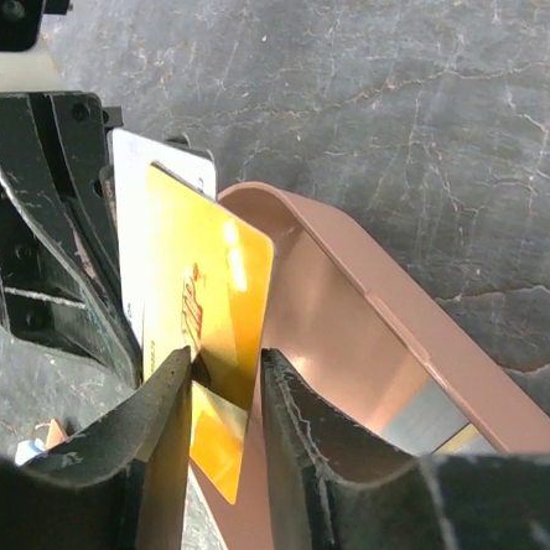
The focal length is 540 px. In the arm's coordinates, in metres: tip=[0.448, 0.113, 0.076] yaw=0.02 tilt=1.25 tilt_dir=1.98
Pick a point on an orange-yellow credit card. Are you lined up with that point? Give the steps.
Orange-yellow credit card: pixel (209, 253)
Going straight down, the gripper lands at: (360, 367)
Offset right in the picture ≈ 0.015 m (measured in the arm's xy plane; from this camera angle, the point appears left of the landing spot)
Offset up in the picture ≈ 0.024 m
Picture right, in the arm's axes = (cos(yaw), sin(yaw)) = (cos(0.02), sin(0.02)) = (1.000, 0.020)
Picture up, in the arm's axes = (-sin(yaw), cos(yaw)) = (-0.020, 1.000)
Move = offset right × picture right + offset up × picture up = 0.015 × (1.000, 0.020) + 0.024 × (-0.020, 1.000) = (0.015, 0.024) m
New position = tip + move = (0.448, 0.113) + (0.015, 0.024) = (0.463, 0.137) m
Distance to move = √(0.015² + 0.024²) = 0.028 m
Lined up (within 0.02 m)? 0.028 ≥ 0.02, so no
